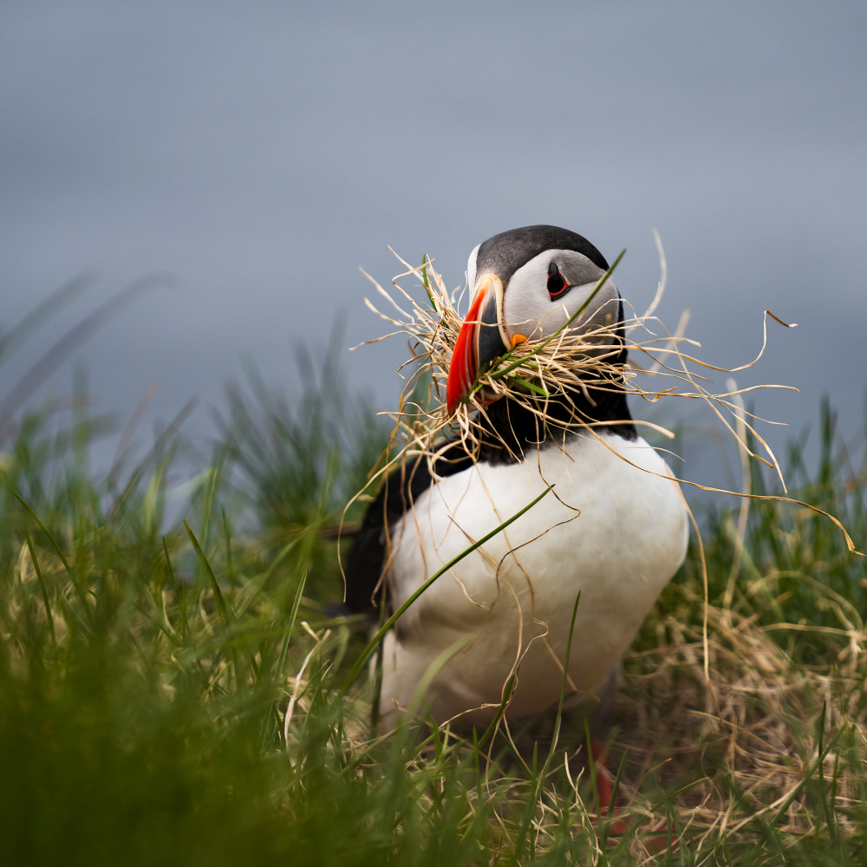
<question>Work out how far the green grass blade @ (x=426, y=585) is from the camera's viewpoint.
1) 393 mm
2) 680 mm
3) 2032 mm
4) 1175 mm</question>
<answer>1</answer>
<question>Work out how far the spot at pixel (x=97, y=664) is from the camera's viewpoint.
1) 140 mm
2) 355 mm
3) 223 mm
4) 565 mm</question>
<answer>2</answer>
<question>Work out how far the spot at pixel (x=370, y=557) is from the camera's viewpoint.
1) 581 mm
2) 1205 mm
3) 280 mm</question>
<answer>1</answer>
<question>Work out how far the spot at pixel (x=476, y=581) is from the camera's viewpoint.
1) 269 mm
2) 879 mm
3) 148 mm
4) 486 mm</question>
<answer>4</answer>
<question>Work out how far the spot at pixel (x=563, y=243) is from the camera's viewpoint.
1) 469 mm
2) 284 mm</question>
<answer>1</answer>
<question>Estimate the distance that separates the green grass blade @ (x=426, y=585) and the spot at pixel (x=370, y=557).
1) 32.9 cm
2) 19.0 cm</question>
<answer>2</answer>
